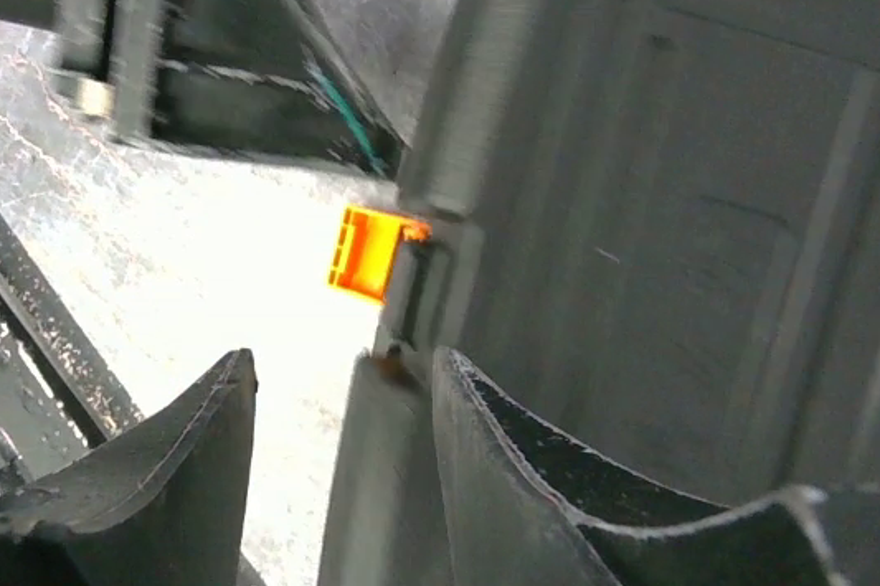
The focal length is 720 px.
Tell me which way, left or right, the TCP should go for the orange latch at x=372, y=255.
Right
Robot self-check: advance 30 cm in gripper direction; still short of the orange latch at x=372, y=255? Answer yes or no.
No
